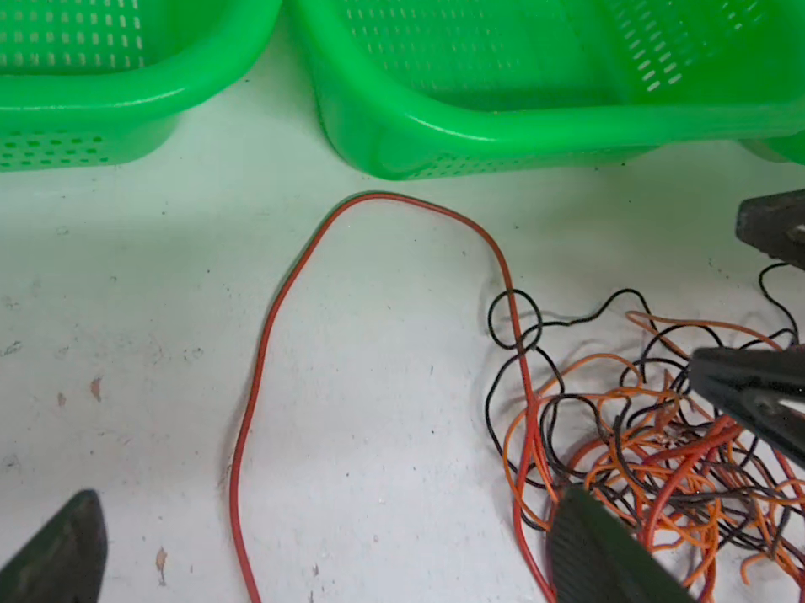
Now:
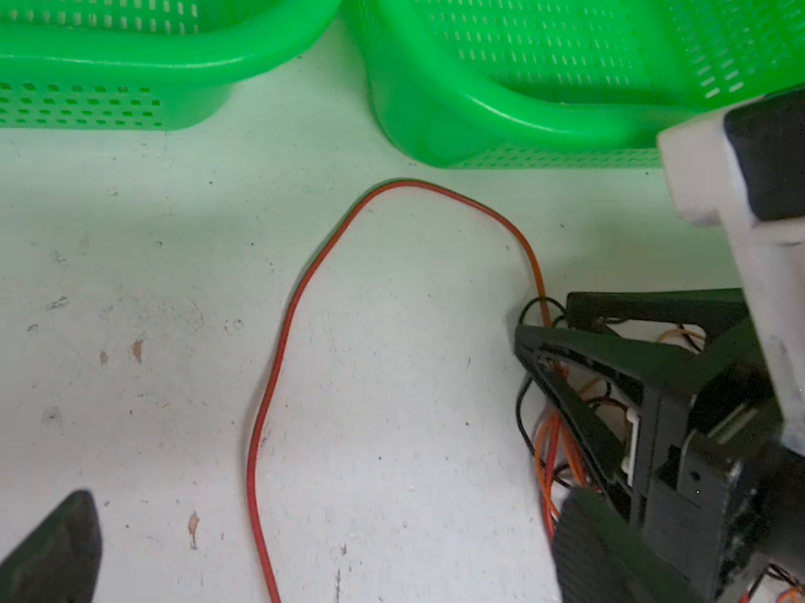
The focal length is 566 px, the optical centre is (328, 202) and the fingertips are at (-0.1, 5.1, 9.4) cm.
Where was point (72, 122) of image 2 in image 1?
[15, 164]
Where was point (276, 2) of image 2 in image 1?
[211, 32]
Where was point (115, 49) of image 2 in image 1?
[51, 92]
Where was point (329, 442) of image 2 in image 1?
[295, 463]
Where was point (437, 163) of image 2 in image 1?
[389, 177]
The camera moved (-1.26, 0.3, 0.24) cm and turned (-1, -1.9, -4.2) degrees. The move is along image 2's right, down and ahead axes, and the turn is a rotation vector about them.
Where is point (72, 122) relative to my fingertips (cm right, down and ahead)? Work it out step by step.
Same point in image 1: (15, 164)
Lens distortion: small
Without the rotation = (15, 164) rotated by (1, 1.9, 4.2) degrees = (42, 133)
Shift in x = 42 - 72 = -30 px
Pixels from centre = 42 - 328 = -286 px
Depth = (focal length · move right - pixels from centre · move ahead) / shift = (566 · (-1.26) - (-286) · 0.24) / (-30) = (-713.16 - (-68.64)) / (-30) = -644.52 / (-30) = 21.5 cm
Right of the camera ≈ -9.8 cm
Down from the camera ≈ -2.8 cm
From the fingertips = (right, down, depth) - fingertips = (-9.8, -2.8, 21.5) - (-0.1, 5.1, 9.4) = (-9.7, -7.9, 12.1) cm
Would the fingertips close on that exact spot? no
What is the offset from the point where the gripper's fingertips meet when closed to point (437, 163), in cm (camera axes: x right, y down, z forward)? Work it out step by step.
Same point in image 1: (389, 177)
Lens distortion: small
Without the rotation = (389, 177) rotated by (1, 1.9, 4.2) degrees = (410, 172)
Shift in x = 410 - 437 = -27 px
Pixels from centre = 410 - 328 = 82 px
Depth = (focal length · move right - pixels from centre · move ahead) / shift = (566 · (-1.26) - 82 · 0.24) / (-27) = (-713.16 - 19.68) / (-27) = -732.84 / (-27) = 27.1 cm
Right of the camera ≈ 5.2 cm
Down from the camera ≈ -1.7 cm
From the fingertips = (right, down, depth) - fingertips = (5.2, -1.7, 27.1) - (-0.1, 5.1, 9.4) = (5.3, -6.8, 17.7) cm
Would the fingertips close on that exact spot? no
